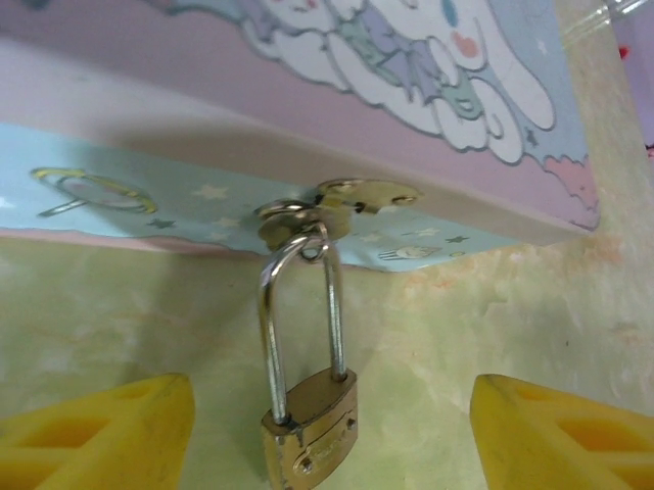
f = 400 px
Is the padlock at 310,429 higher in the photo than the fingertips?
No.
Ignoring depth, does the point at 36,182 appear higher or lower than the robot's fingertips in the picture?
Higher.
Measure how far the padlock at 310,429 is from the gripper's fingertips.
Roughly 0.019 meters.
